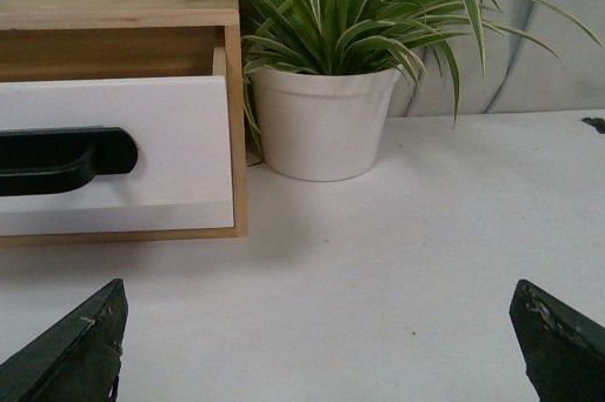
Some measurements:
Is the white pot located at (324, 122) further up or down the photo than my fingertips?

up

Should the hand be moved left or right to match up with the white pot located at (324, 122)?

right

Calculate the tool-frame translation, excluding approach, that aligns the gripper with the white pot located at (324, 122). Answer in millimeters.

right by 46 / down by 118

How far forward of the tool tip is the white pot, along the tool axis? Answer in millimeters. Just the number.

380

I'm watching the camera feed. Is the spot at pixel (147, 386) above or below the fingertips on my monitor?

below

